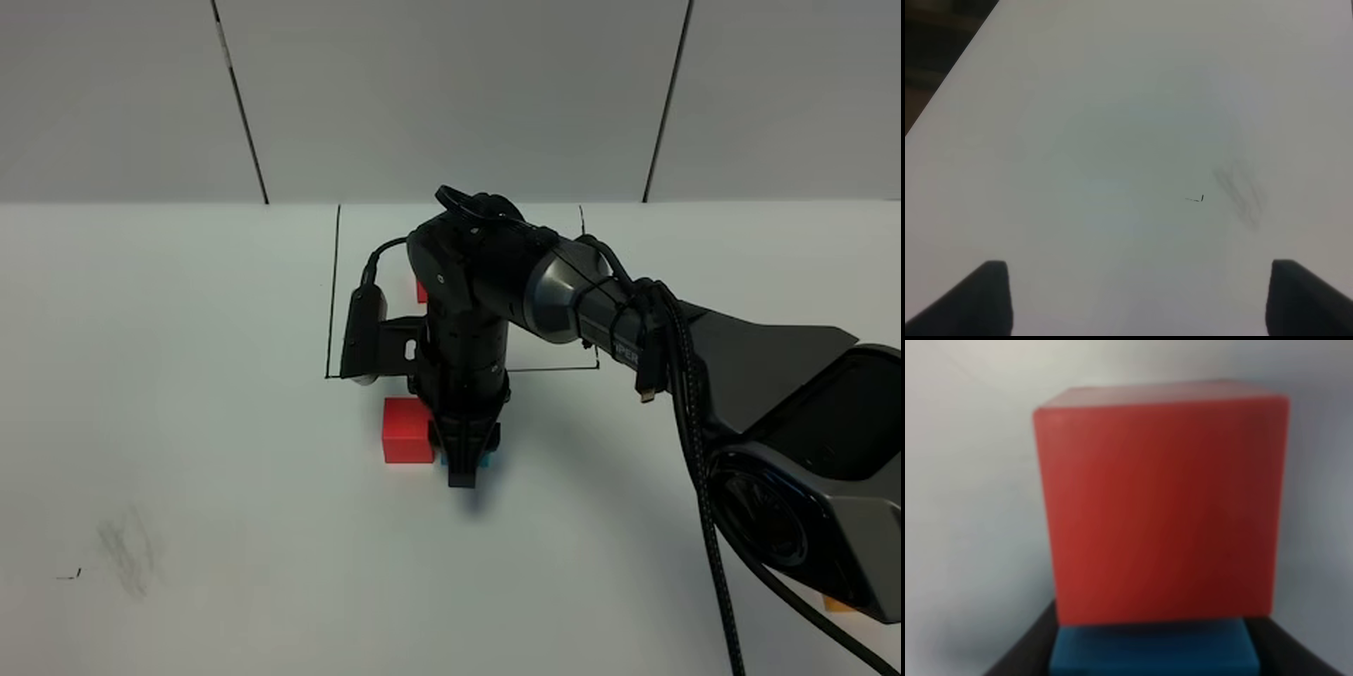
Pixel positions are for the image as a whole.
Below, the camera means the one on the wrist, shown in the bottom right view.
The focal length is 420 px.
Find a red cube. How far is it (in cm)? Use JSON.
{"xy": [1160, 508], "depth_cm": 7.4}
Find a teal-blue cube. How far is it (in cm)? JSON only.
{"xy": [1153, 648], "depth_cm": 8.8}
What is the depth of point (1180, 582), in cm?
7.9
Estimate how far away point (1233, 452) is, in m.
0.071
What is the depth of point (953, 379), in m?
0.105
